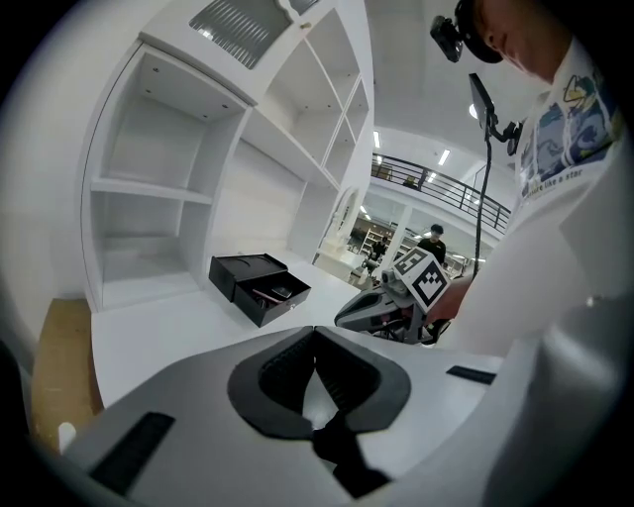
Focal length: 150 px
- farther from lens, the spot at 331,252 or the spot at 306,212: The spot at 331,252.
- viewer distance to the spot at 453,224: 316.9 centimetres.
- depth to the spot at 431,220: 375.2 centimetres.
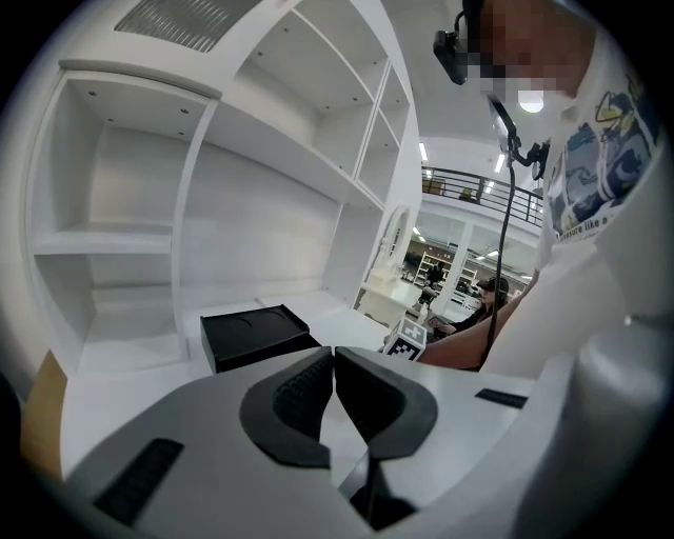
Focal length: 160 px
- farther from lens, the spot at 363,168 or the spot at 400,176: The spot at 400,176.
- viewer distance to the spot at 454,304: 356.6 centimetres.
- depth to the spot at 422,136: 340.0 centimetres.
